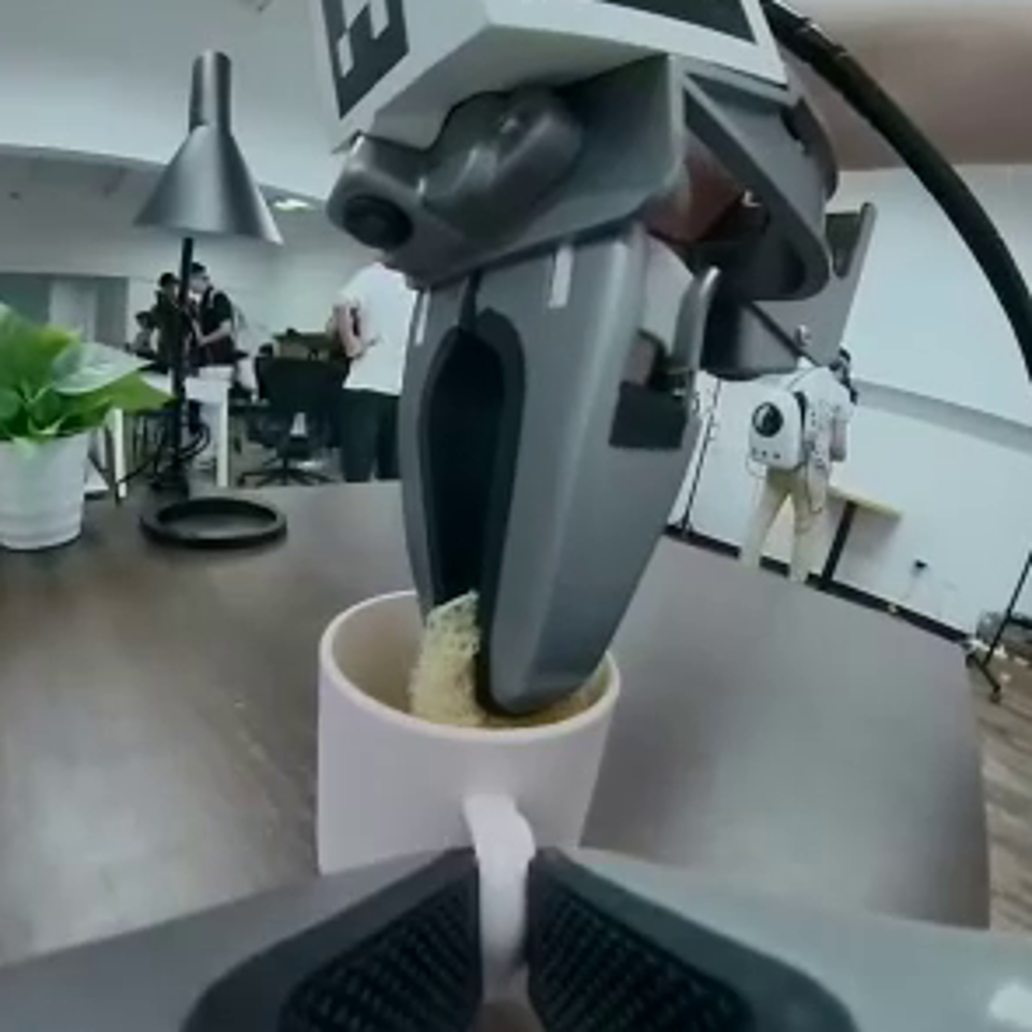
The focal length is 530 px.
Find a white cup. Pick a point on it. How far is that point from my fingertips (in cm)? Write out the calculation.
Where the fingertips would meet: at (528, 834), depth ~ 11.0 cm
White cup: at (404, 785), depth ~ 11.8 cm
Ahead = object depth - fingertip depth = 11.8 - 11.0 = 0.8 cm
Right of the fingertips ~ -2.8 cm
Down from the fingertips ~ -0.8 cm
Total distance = sqrt(ahead**2 + right**2 + down**2) = sqrt(0.8**2 + (-2.8)**2 + (-0.8)**2) = 3.0 cm
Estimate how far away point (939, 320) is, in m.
2.447
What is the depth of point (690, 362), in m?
0.102
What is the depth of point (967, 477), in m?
2.549
